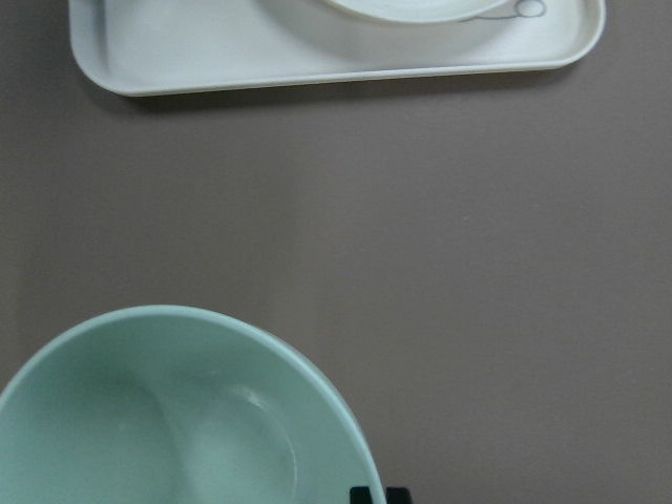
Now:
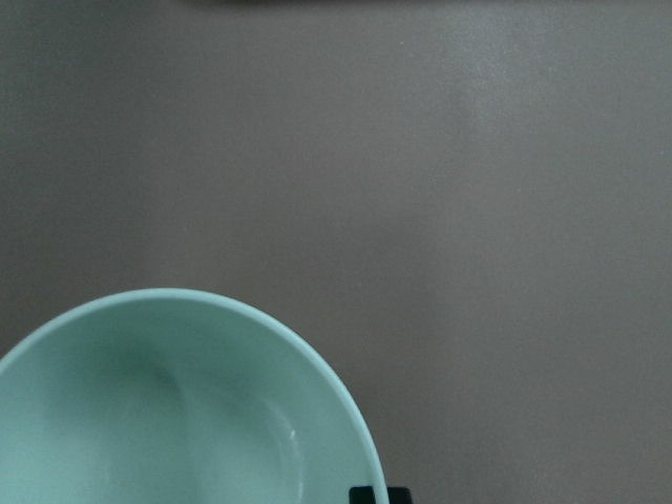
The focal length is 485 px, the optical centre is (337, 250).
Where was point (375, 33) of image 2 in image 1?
[259, 129]
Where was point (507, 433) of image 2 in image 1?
[358, 422]
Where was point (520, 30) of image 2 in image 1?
[368, 124]
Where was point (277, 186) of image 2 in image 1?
[189, 250]
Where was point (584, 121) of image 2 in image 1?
[415, 193]
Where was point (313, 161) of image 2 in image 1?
[215, 230]
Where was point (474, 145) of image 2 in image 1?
[333, 214]
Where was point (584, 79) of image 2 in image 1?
[415, 160]
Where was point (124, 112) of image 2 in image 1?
[71, 198]
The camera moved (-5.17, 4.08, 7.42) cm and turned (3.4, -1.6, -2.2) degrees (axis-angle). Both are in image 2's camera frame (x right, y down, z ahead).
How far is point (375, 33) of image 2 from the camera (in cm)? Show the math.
Match in image 1: (259, 129)
Lens distortion: small
Corrected for the turn = (259, 129) rotated by (-3.4, 1.6, 2.2) degrees = (278, 157)
Disparity in y = 157 − 33 = 124 px
Pixels from centre = 157 − 250 = -93 px
Depth = (focal length × move down − pixels from centre × move ahead) ÷ disparity = (485 × 4.08 − (-93) × 7.42) ÷ 124 = (1978.8 − (-690.06)) ÷ 124 = 2668.86 ÷ 124 = 21.5 cm
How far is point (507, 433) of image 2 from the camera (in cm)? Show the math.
Match in image 1: (358, 422)
Lens distortion: small
Corrected for the turn = (358, 422) rotated by (-3.4, 1.6, 2.2) degrees = (365, 456)
Disparity in x = 365 − 507 = -142 px
Pixels from centre = 365 − 337 = 28 px
Depth = (focal length × move right − pixels from centre × move ahead) ÷ disparity = (485 × (-5.17) − 28 × 7.42) ÷ (-142) = (-2507.45 − 207.76) ÷ (-142) = -2715.21 ÷ (-142) = 19.1 cm
